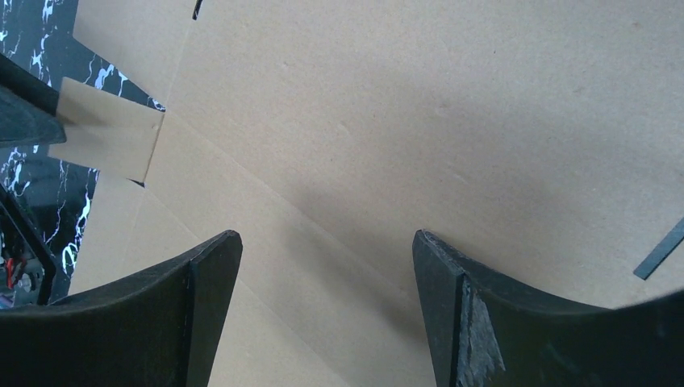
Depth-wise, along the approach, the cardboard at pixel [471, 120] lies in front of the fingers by 0.030 m.
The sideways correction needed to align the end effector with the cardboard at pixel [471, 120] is 0.060 m to the right.
